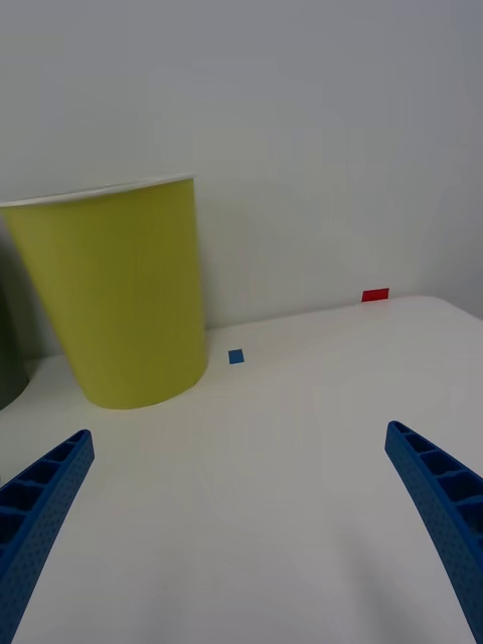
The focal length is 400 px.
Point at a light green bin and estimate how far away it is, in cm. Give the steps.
Location: (121, 302)
Endpoints: (45, 308), (200, 286)
Apparent size = √((200 − 45)² + (308 − 286)²) = 157 px
Actual size ≈ 16.3 cm
Depth = focal length × actual size ÷ apparent size = 400 × 16.3 ÷ 157 = 41.5 cm
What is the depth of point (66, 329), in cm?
40.1
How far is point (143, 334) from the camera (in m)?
0.401
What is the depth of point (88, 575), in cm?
25.9
